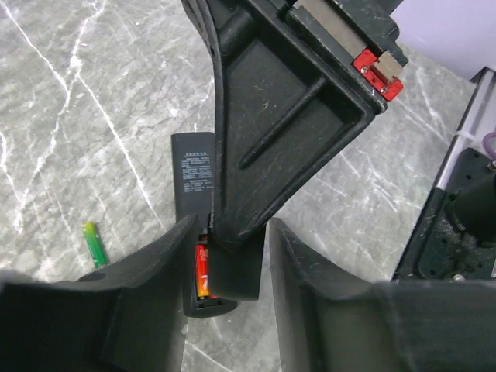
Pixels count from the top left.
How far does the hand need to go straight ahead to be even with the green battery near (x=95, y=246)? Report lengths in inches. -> 1.8 inches
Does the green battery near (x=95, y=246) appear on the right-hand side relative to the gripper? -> no
